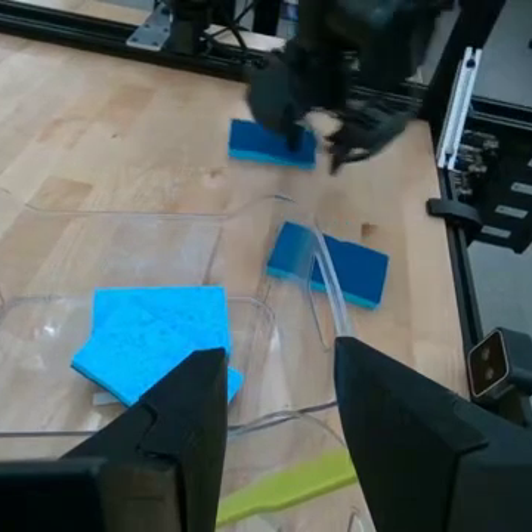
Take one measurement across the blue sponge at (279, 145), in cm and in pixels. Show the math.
Physical size ≈ 10.3 cm
Edge pixels: (229, 138), (315, 150)
Apparent size = √((315 − 229)² + (150 − 138)²) = 87 px
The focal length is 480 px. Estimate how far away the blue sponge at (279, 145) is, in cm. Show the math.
Distance = focal length × physical size ÷ apparent size = 480 × 10.3 ÷ 87 = 56.8 cm
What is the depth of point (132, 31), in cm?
70.3
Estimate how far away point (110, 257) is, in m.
0.434
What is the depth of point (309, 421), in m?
0.351
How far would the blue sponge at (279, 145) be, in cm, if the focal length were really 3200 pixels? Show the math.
Distance = focal length × physical size ÷ apparent size = 3200 × 10.3 ÷ 87 = 378.9 cm
